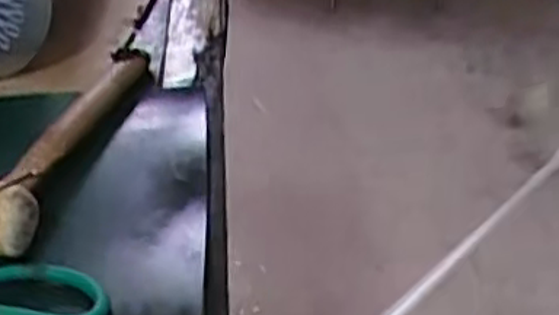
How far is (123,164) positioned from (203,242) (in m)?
0.10

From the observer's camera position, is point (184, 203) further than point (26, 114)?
No

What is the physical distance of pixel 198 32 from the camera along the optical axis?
811 mm

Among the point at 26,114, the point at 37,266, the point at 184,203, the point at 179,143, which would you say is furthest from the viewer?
the point at 26,114

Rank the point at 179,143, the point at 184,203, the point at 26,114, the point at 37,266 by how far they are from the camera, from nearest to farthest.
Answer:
the point at 37,266 → the point at 184,203 → the point at 179,143 → the point at 26,114

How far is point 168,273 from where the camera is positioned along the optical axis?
0.51m

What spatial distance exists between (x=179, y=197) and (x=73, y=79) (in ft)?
0.81

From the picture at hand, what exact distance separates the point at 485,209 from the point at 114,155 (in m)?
1.17

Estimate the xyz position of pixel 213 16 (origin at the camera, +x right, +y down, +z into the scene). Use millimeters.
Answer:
(-65, -138, 854)

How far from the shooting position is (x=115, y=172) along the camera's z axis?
573mm

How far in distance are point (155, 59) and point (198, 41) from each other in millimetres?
52

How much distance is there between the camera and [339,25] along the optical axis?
2.44 meters

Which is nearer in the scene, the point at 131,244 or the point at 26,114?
the point at 131,244

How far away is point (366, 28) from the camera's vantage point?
244.5 centimetres

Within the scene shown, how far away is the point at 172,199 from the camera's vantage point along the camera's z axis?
1.847ft

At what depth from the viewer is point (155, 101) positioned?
0.68 metres

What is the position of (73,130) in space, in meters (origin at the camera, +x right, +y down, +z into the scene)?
(-0.145, -0.019, 0.601)

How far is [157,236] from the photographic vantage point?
540mm

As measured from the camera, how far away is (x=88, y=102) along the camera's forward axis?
0.63m

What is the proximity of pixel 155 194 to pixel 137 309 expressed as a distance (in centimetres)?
9.6

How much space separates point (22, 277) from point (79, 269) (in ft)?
0.11

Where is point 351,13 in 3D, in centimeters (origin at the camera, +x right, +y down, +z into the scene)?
(19.1, -38.6, 237.1)
